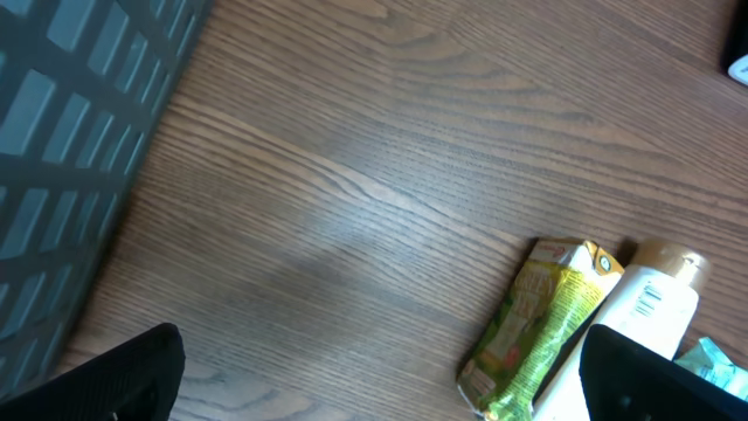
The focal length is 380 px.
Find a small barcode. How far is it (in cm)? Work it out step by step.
Position in the image: (650, 298)
Opposite edges: (640, 315), (656, 288)
Apparent size = √((656 − 640)² + (315 − 288)²) = 31 px
Real size ≈ 2.3 cm
Distance from the camera = focal length × real size / apparent size = 380 × 2.3 / 31 = 28.2 cm
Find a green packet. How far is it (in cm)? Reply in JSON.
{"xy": [567, 278], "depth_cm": 24.3}
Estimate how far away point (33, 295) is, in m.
0.155
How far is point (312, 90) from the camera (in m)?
0.269
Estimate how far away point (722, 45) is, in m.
0.334
